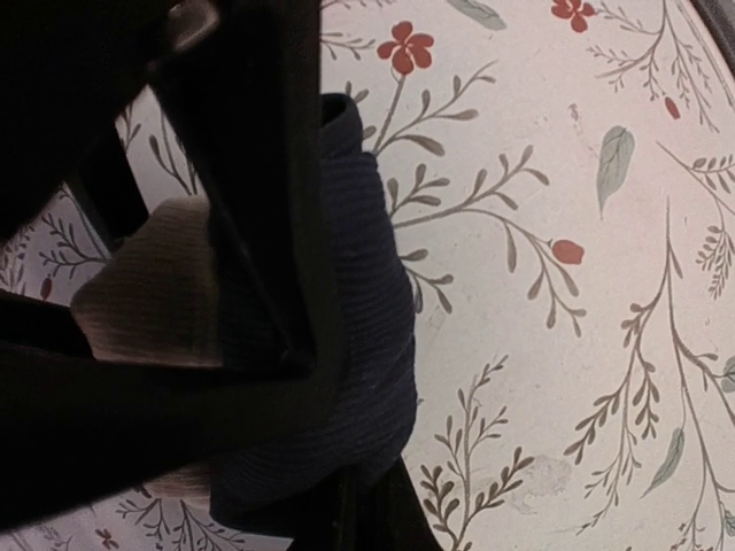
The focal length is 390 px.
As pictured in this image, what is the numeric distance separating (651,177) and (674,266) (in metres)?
0.030

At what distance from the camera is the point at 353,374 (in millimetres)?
77

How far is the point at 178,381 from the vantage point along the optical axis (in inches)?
1.49

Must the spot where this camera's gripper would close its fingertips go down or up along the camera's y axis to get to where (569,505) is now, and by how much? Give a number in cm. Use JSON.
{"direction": "down", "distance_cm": 2.8}

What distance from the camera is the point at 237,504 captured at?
0.264 ft

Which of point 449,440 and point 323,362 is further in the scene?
point 449,440

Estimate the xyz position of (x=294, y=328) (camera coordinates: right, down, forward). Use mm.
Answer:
(-11, 9, 61)

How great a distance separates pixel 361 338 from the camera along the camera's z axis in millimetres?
79

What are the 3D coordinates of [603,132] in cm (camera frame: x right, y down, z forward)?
(7.5, -4.3, 10.2)

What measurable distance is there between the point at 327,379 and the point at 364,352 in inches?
0.52

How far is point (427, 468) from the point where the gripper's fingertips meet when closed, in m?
0.025

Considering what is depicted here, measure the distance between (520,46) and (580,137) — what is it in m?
0.034

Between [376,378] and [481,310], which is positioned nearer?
[376,378]

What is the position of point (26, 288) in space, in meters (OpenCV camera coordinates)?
(-0.138, 0.008, 0.120)

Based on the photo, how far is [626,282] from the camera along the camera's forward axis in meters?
0.102

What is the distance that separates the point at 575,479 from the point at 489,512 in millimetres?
31

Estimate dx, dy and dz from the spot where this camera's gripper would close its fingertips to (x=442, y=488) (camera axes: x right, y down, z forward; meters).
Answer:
(0.024, 0.016, 0.014)

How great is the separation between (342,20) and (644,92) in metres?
0.104

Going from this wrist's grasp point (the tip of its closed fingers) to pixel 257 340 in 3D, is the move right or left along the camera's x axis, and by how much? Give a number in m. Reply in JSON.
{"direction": "left", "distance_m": 0.022}

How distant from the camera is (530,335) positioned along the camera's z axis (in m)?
0.105

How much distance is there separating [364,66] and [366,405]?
95 millimetres

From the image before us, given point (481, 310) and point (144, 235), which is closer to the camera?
point (144, 235)

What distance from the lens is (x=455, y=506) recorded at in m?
0.107

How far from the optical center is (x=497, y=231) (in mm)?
105

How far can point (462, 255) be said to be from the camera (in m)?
0.106
